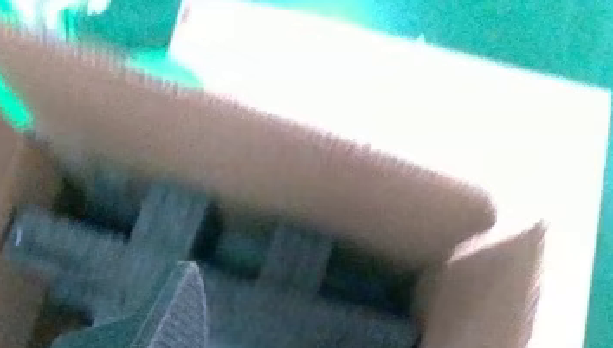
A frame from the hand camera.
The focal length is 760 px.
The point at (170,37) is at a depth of 52.7 cm.
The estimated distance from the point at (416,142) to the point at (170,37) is 17.9 cm.
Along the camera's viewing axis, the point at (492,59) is 53.6 cm out.
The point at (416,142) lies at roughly 52.2 cm from the camera.
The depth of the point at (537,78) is 53.5 cm.
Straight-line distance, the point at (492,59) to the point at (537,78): 3.5 cm.
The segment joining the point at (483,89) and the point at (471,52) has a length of 2.8 cm.
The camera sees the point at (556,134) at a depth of 52.9 cm.
